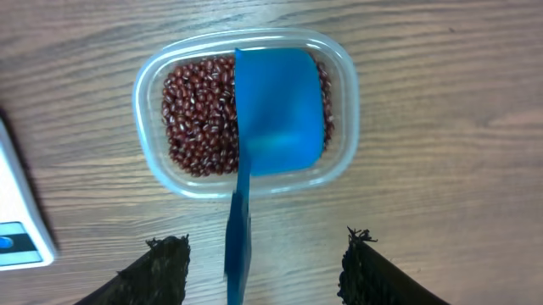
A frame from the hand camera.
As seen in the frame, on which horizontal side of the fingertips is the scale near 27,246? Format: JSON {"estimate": "left"}
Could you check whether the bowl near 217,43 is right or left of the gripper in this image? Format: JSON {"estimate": "left"}
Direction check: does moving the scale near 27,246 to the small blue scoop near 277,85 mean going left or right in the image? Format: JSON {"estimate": "right"}
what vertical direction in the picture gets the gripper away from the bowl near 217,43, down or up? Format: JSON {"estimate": "down"}
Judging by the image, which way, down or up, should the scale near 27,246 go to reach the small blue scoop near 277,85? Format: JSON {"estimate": "up"}
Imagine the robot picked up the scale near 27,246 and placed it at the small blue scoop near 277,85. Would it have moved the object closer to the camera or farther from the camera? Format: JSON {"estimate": "closer"}
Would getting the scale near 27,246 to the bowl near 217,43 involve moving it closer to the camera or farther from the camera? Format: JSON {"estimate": "closer"}
